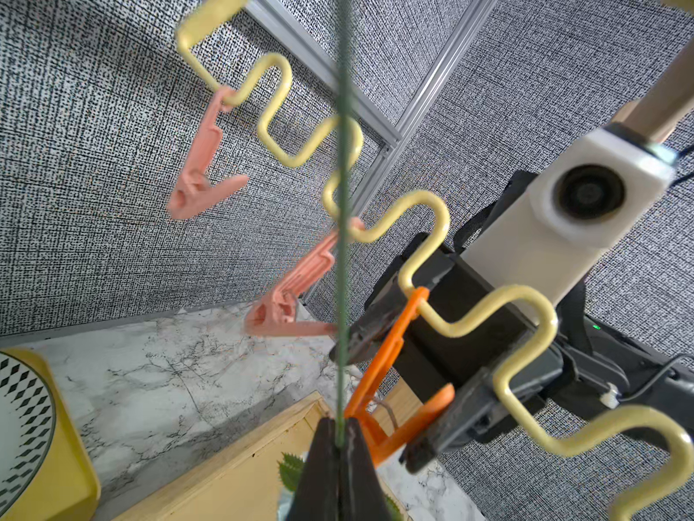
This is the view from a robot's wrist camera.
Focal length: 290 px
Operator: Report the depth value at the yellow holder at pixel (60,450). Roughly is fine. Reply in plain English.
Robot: The distance between the lens and the yellow holder at pixel (60,450) is 28 cm.
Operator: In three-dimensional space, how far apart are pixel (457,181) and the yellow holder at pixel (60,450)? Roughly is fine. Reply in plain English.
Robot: The yellow holder at pixel (60,450) lies at a distance from pixel (457,181) of about 76 cm.
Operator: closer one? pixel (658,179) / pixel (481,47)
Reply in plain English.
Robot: The nearer to the camera, of pixel (658,179) and pixel (481,47), is pixel (658,179).
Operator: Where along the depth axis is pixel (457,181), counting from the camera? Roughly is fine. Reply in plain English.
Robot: The image puts pixel (457,181) at a depth of 68 cm.
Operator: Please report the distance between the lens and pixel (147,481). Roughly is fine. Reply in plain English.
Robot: The camera sees pixel (147,481) at a depth of 31 cm.
